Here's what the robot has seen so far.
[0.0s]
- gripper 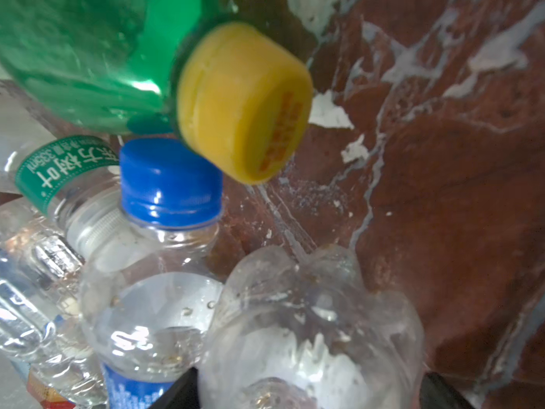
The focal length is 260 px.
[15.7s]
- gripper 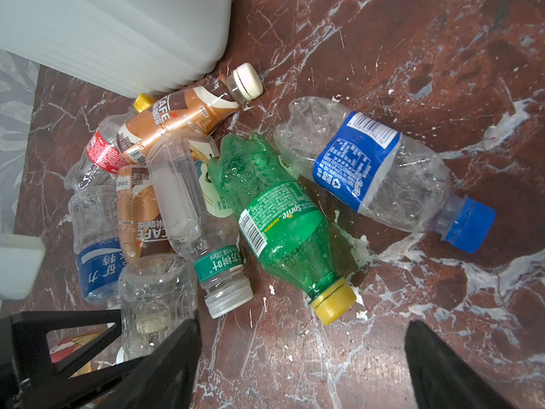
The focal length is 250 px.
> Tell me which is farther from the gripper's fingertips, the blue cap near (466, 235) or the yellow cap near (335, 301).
The blue cap.
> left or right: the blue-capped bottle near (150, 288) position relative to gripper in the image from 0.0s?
Left.
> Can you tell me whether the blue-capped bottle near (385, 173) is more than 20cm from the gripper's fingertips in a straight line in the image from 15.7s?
No.
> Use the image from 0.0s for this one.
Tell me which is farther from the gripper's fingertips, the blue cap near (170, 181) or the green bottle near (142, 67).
The green bottle.
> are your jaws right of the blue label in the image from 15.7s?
No.
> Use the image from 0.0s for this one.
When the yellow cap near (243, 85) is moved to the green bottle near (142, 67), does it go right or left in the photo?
Left.
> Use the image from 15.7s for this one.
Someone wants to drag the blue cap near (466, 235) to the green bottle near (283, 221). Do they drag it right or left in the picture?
Left.
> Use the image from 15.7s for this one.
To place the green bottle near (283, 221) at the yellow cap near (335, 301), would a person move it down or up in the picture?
Down.
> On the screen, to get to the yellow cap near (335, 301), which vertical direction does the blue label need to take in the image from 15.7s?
Down.
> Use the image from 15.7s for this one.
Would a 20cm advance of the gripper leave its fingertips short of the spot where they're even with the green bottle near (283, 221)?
No.
